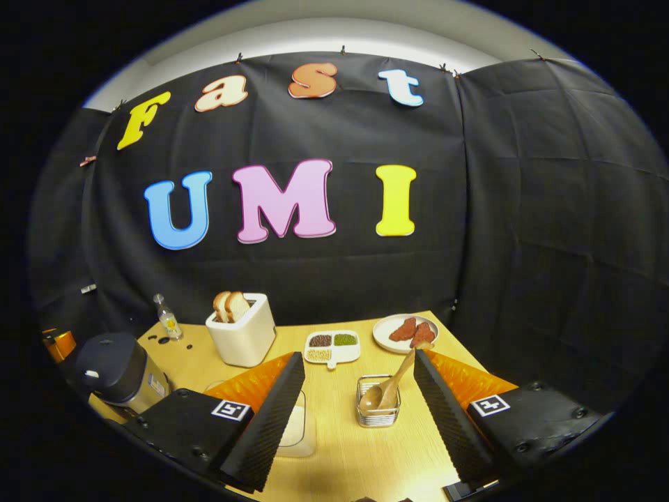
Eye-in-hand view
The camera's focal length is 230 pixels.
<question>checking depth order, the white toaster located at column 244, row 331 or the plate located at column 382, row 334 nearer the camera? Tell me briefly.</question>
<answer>That's the white toaster.</answer>
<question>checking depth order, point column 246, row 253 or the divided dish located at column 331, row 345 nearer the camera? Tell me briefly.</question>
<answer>That's the divided dish located at column 331, row 345.</answer>
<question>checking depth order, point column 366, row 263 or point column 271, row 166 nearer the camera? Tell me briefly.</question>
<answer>That's point column 271, row 166.</answer>
